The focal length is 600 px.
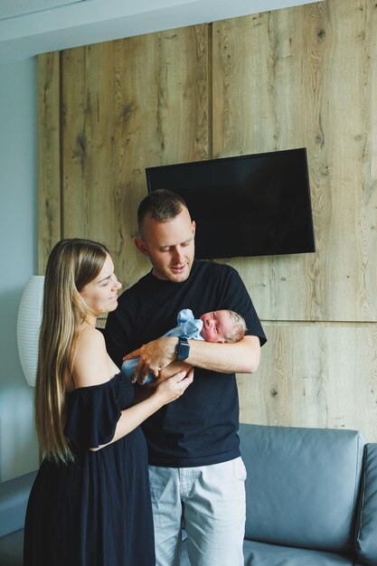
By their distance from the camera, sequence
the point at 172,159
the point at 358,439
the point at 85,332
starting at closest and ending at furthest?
the point at 85,332 → the point at 358,439 → the point at 172,159

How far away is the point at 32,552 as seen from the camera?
167 cm

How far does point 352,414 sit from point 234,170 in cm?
131

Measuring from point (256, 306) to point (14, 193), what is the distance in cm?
172

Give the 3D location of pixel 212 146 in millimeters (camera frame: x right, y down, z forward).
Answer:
(128, -718, 3141)

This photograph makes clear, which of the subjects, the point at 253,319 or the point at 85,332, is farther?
the point at 253,319

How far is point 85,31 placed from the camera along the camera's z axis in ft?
10.9

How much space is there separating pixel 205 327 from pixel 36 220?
6.89 feet

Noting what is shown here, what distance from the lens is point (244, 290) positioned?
1974mm

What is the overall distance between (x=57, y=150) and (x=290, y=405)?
6.49 ft

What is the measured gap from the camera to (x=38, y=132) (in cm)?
360

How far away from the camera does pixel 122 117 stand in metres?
3.36

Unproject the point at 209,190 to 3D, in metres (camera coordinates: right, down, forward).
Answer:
(0.11, -0.47, 3.04)

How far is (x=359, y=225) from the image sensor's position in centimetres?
282

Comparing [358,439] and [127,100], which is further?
[127,100]

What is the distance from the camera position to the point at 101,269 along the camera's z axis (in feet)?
5.48

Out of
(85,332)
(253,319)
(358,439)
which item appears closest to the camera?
(85,332)

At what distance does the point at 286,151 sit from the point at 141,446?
1662 mm

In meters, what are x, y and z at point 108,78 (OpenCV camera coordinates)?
(-0.45, -1.16, 3.40)

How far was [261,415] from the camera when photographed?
3012 millimetres

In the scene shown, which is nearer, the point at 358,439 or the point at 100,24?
the point at 358,439

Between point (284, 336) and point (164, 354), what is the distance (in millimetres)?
1348

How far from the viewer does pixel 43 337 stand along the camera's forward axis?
165 cm
